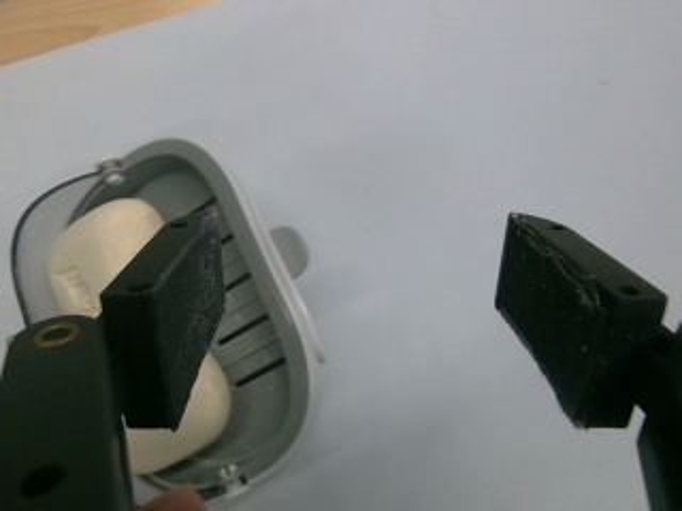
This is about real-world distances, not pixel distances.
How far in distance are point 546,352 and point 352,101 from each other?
188 millimetres

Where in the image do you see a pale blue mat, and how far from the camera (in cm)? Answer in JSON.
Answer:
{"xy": [478, 128], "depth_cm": 24.7}

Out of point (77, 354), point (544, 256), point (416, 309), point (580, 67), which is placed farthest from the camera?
point (580, 67)

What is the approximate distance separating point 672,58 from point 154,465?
347 mm

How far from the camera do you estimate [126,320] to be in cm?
7.4

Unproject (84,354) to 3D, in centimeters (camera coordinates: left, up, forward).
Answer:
(3.8, -1.5, 6.7)

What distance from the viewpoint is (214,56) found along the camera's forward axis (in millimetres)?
244

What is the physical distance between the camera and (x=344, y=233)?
0.222m

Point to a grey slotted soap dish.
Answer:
(293, 320)

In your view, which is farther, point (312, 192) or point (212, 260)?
point (312, 192)

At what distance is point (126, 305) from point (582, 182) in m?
0.239

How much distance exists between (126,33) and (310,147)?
118 millimetres

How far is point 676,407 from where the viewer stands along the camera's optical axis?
66mm

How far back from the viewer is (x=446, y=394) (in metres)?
0.204

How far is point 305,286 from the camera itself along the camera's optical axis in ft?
0.696

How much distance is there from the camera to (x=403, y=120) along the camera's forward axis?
244mm

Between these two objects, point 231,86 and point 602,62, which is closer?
point 231,86

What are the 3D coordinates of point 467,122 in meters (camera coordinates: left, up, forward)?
(-0.068, 0.071, 0.248)

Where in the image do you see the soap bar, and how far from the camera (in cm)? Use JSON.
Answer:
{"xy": [99, 265], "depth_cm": 16.9}

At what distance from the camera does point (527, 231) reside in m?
0.099
